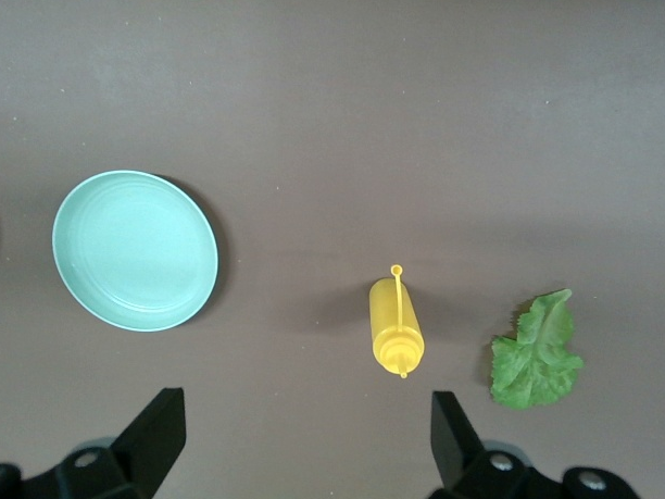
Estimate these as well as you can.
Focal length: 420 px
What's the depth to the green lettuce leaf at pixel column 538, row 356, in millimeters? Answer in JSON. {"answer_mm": 523}
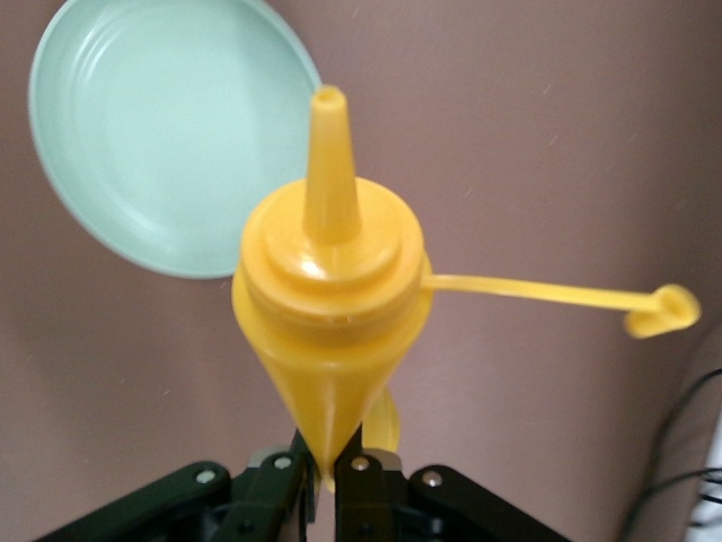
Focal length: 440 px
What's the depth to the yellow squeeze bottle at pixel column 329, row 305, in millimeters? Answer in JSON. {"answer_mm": 101}
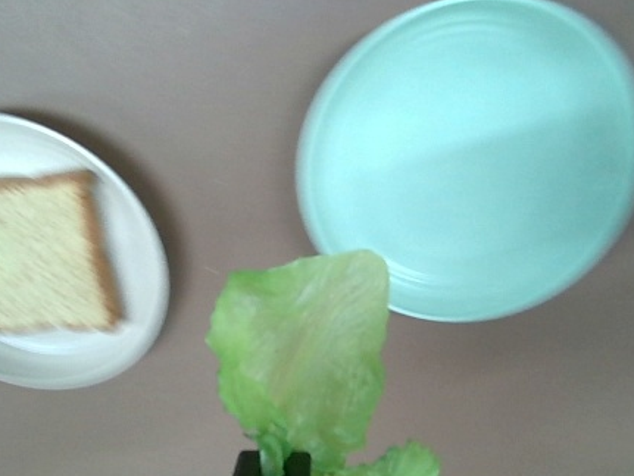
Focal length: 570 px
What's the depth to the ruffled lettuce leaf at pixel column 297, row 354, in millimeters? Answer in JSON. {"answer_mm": 159}
